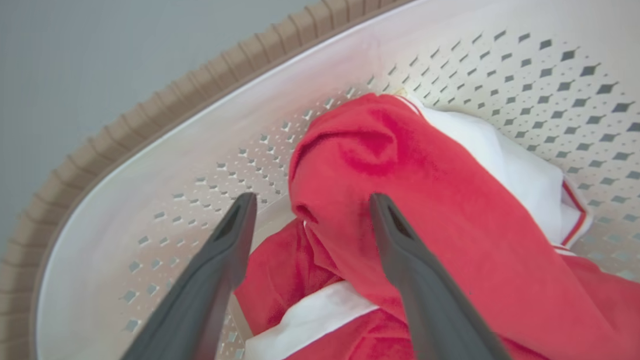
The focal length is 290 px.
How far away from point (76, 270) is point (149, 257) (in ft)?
0.14

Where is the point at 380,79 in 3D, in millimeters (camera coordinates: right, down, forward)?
(35, -59, 166)

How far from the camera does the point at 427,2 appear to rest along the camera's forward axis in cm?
12.8

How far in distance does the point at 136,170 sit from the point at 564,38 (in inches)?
8.67

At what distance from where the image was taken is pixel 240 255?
8.7 centimetres

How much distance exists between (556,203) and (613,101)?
67mm

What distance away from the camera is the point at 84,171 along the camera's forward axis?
0.11m

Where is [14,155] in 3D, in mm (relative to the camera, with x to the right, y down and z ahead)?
(-313, -25, 275)

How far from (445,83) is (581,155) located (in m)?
0.10

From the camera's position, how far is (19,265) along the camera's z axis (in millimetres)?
98

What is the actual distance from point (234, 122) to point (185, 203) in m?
0.06

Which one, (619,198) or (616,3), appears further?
(619,198)

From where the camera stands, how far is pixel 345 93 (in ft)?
0.53

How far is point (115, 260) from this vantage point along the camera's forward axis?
0.455 ft

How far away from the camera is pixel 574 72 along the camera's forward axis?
0.491 ft

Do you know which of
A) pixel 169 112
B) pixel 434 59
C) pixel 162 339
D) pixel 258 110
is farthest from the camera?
pixel 434 59

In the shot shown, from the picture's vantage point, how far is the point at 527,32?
0.15 m

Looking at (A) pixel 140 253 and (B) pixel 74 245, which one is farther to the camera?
(A) pixel 140 253

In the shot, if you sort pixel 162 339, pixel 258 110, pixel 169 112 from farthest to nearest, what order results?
pixel 258 110
pixel 169 112
pixel 162 339

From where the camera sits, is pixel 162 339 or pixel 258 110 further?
pixel 258 110

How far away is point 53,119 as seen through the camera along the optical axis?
10.86 inches

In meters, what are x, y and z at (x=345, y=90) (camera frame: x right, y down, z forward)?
(0.014, -0.050, 0.160)

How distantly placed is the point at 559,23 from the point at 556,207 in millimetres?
109
